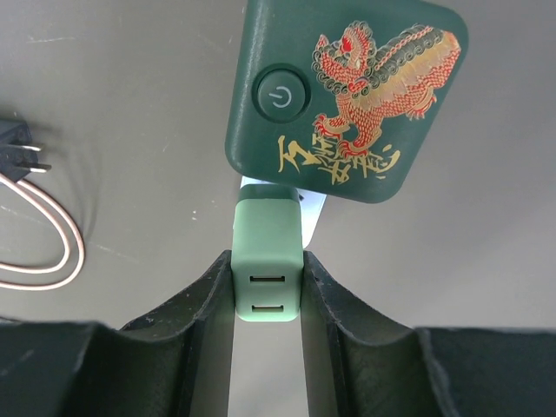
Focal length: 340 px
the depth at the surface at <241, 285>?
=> About 5.0 inches from the camera.
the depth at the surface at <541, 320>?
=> About 10.5 inches from the camera.
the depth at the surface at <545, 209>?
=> About 8.2 inches from the camera.
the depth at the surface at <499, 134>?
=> About 7.2 inches from the camera.
